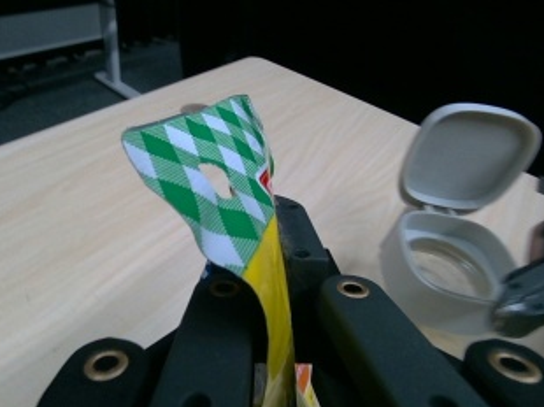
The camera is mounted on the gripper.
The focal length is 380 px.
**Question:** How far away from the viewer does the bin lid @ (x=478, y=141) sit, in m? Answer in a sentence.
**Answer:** The bin lid @ (x=478, y=141) lies at roughly 0.249 m from the camera.

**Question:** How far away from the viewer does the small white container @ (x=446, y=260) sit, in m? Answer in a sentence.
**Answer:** The small white container @ (x=446, y=260) lies at roughly 0.283 m from the camera.

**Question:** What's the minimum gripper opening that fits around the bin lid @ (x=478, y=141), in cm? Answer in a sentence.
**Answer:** To grasp the bin lid @ (x=478, y=141), the gripper must open about 7.5 cm.

